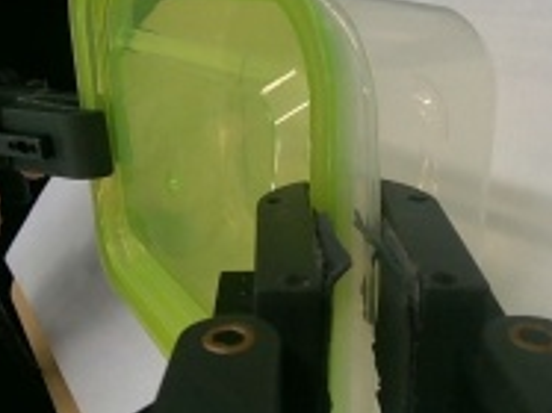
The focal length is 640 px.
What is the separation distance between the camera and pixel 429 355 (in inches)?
2.95

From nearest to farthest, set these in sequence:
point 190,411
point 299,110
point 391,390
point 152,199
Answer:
point 190,411 < point 391,390 < point 299,110 < point 152,199

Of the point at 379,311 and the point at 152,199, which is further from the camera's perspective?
the point at 152,199

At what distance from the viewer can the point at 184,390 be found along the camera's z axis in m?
0.06

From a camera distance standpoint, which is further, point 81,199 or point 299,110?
point 81,199

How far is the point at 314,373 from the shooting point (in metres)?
0.08

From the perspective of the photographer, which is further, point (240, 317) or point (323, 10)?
point (323, 10)

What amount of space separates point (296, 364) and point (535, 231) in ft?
0.36

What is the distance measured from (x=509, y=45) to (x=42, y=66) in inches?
40.08

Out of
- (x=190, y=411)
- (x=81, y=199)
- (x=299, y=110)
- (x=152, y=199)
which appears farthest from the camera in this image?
(x=81, y=199)

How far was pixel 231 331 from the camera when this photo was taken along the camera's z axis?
7.1 centimetres

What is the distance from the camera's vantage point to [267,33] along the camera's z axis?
0.554 feet

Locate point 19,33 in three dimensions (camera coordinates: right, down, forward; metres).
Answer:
(-0.421, -0.283, 1.055)

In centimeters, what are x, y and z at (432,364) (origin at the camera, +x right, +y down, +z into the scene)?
(1.8, 1.9, 7.5)

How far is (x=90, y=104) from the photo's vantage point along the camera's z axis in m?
0.24

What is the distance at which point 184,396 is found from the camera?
0.06 metres

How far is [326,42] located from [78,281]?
311 millimetres

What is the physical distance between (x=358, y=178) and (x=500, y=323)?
3.2 cm

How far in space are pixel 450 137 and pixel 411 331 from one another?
10.9cm

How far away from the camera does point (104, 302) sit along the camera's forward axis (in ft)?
1.10

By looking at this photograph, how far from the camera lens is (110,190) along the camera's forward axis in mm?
243

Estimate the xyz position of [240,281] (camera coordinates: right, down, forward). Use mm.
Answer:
(-5, 11, 97)

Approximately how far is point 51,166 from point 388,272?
7.08 inches
